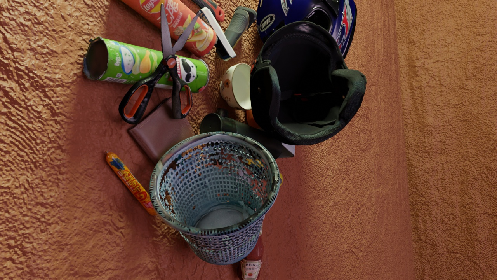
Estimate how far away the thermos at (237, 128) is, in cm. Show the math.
Edges: (201, 121), (283, 148)
Real span across the view ~ 20.0 cm
Span in the image = sqrt((283 - 201)**2 + (148 - 121)**2) = 86 px
Focal length ~ 360 px
Depth = focal length * real span / span in the image = 360 * 20.0 / 86 = 83.7 cm
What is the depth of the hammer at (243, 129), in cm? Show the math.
Edges: (200, 122), (291, 152)
Real span across the view ~ 25.0 cm
Span in the image = sqrt((291 - 200)**2 + (152 - 122)**2) = 96 px
Depth = focal length * real span / span in the image = 360 * 25.0 / 96 = 93.8 cm
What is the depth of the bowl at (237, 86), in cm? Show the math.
Edges: (239, 63), (240, 110)
Real span across the view ~ 11.4 cm
Span in the image = sqrt((240 - 239)**2 + (110 - 63)**2) = 47 px
Depth = focal length * real span / span in the image = 360 * 11.4 / 47 = 87.3 cm
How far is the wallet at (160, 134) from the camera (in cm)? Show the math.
Edges: (143, 151), (186, 118)
Real span across the view ~ 10.5 cm
Span in the image = sqrt((186 - 143)**2 + (151 - 118)**2) = 54 px
Depth = focal length * real span / span in the image = 360 * 10.5 / 54 = 70.0 cm
